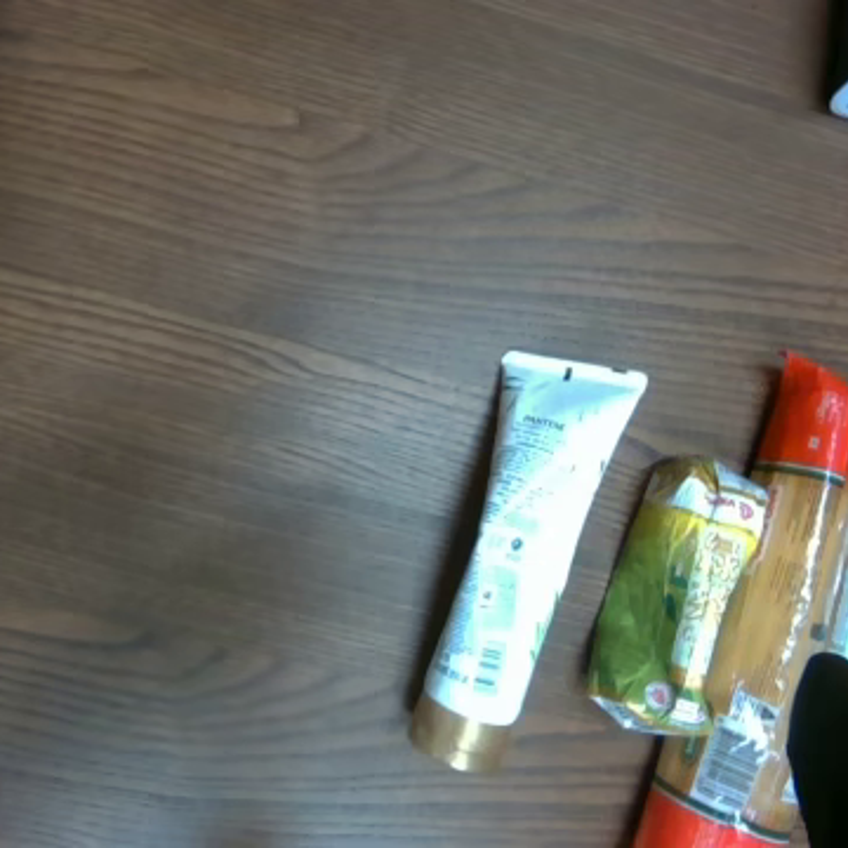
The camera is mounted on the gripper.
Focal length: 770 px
Q: Would the gripper still be short of the tube located at [566, 399] after advancing 110 millimeters in the direction it points? (Y/N)
A: Y.
Q: Please say if the tube located at [566, 399] is on the left or right of the tool. Tell me briefly.
A: Right, that's it.
